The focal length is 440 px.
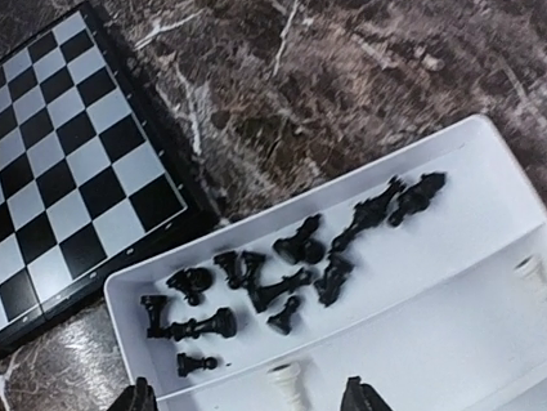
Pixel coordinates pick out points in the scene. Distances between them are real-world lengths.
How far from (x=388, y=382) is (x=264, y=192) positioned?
149 mm

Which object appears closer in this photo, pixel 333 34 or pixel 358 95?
pixel 358 95

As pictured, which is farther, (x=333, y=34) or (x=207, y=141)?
(x=333, y=34)

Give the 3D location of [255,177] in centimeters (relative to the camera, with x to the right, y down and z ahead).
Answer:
(-1.3, -2.0, 30.7)

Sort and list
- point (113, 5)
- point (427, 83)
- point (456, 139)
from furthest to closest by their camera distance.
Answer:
point (113, 5) > point (427, 83) > point (456, 139)

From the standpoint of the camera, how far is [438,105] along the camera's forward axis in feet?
1.012

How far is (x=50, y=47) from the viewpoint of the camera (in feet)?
1.199

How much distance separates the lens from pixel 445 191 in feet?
0.920

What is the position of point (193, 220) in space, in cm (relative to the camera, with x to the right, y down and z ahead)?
(-5.2, 1.0, 28.6)

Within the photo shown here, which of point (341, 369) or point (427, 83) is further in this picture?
point (427, 83)

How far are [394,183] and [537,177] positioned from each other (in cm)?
11.3

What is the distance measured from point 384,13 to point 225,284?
10.08 inches

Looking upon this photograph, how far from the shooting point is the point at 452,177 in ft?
0.931

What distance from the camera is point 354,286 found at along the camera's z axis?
10.58 inches

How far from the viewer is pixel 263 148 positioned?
0.314 m

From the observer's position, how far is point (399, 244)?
27.4 centimetres

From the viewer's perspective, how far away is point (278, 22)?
356 mm

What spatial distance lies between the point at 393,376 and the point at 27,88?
378mm

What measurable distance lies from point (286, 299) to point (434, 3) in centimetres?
27.9

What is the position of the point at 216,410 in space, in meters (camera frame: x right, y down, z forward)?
(-0.034, 0.127, 0.252)

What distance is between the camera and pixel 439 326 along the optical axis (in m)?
0.253

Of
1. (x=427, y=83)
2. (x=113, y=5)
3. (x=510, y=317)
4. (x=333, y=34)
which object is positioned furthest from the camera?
(x=113, y=5)

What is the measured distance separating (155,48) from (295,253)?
0.226 meters
